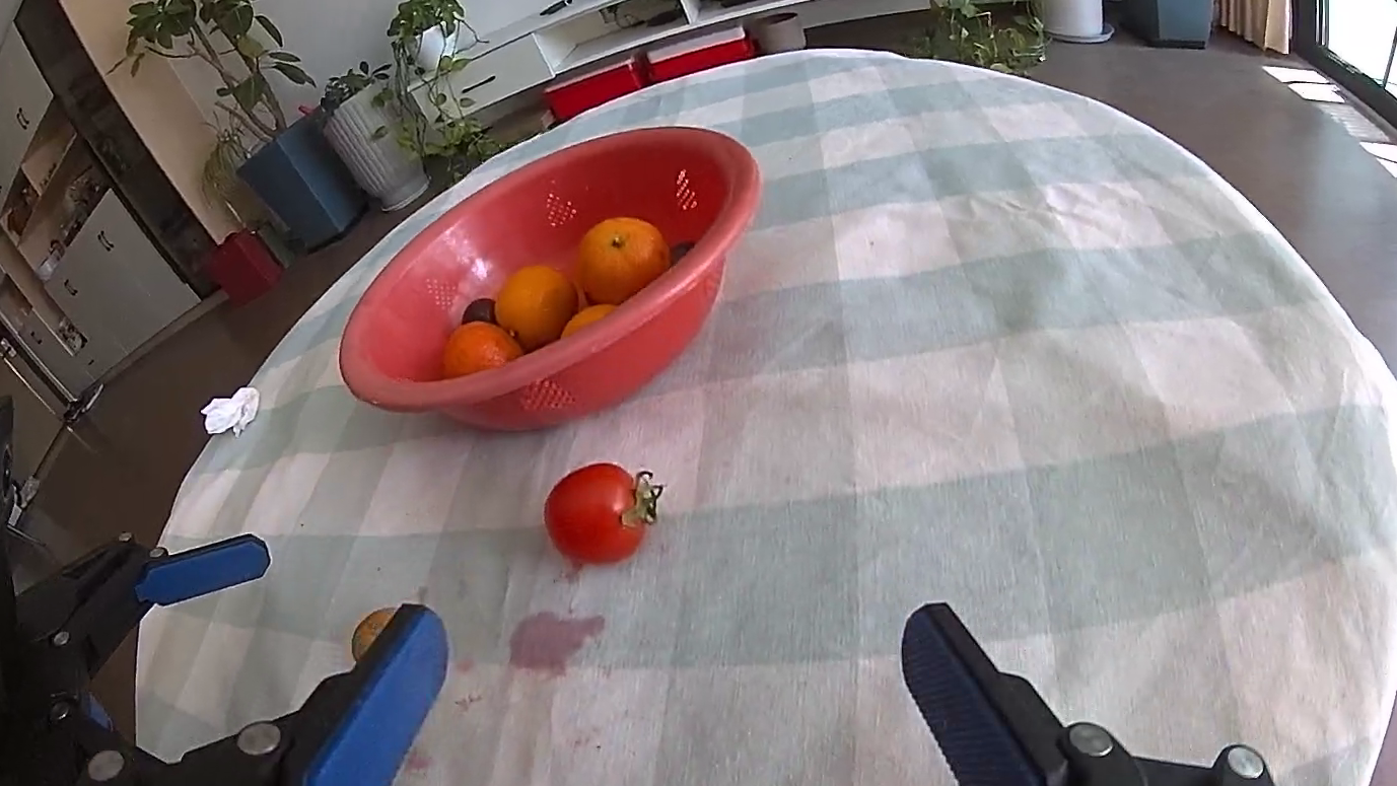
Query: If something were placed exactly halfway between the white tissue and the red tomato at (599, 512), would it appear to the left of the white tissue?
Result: no
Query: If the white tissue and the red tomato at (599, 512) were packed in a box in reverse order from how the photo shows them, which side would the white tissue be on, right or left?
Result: right
